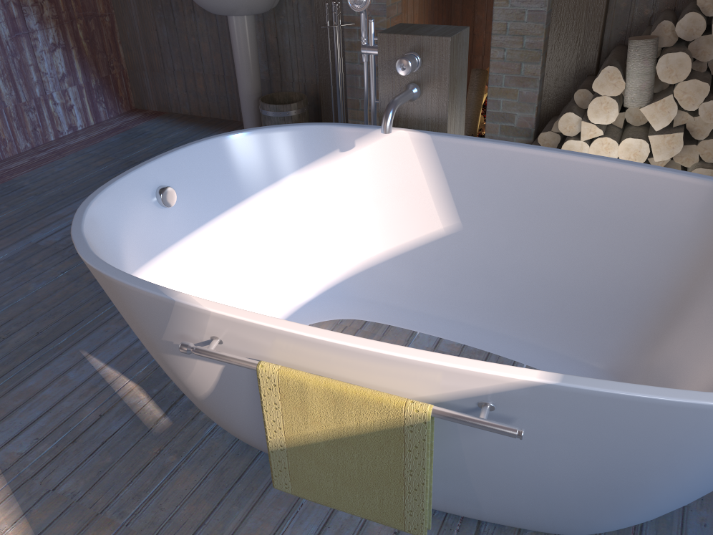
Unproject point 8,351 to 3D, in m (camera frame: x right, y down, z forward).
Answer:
(-1.25, 0.30, 2.28)

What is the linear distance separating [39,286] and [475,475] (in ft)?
6.88

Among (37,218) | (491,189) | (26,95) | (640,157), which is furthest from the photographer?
(26,95)

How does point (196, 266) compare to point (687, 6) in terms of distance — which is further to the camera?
point (687, 6)

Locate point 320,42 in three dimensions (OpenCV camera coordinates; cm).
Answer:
(-22, -136, 383)

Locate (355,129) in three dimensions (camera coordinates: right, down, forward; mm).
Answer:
(-4, -488, 2257)

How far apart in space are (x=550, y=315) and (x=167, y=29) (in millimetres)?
3531

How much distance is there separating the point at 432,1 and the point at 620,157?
77.2 inches

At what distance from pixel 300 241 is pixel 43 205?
1.78 metres

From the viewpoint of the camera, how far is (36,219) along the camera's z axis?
323cm

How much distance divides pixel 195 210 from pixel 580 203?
1255 mm

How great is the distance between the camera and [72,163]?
390 centimetres

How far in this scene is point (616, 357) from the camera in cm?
198

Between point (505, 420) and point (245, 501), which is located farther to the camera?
point (245, 501)

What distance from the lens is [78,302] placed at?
254 centimetres

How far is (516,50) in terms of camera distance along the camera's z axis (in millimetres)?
3229

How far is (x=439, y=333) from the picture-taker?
2.26 metres

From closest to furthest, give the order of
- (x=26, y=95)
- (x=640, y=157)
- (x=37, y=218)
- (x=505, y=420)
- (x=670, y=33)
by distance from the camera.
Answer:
(x=505, y=420), (x=670, y=33), (x=640, y=157), (x=37, y=218), (x=26, y=95)

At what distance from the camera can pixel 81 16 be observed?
4.33 meters

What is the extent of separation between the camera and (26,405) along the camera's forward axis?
203cm

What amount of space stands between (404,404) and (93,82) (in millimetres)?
4186

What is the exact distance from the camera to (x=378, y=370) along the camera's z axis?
1.19 meters

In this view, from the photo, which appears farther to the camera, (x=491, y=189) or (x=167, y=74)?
(x=167, y=74)
